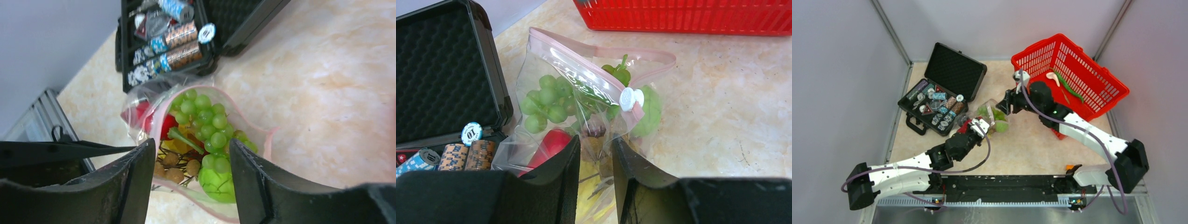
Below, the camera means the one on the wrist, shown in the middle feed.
Q: I want to know the distance between the gripper fingertips and the white slider at (631,99).
A: 38 millimeters
B: 59 millimeters
C: 24 millimeters
D: 16 millimeters
A: A: 38 millimeters
